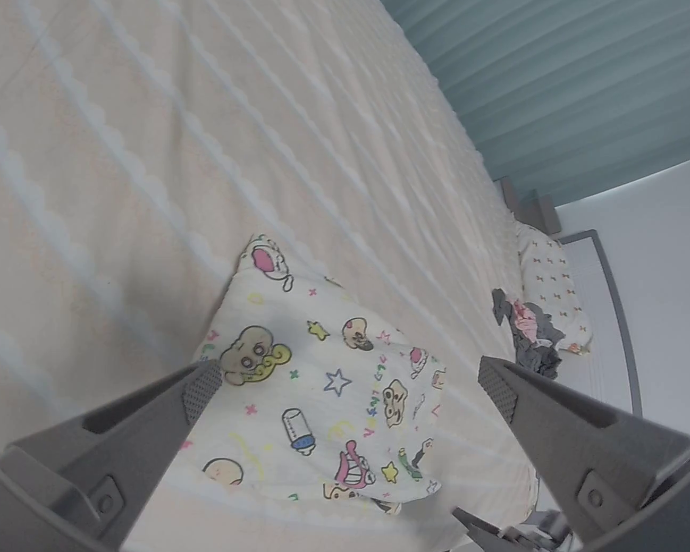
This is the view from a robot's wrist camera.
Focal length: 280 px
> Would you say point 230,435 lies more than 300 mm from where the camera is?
nope
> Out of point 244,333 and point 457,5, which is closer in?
point 244,333
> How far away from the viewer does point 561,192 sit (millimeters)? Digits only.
1496
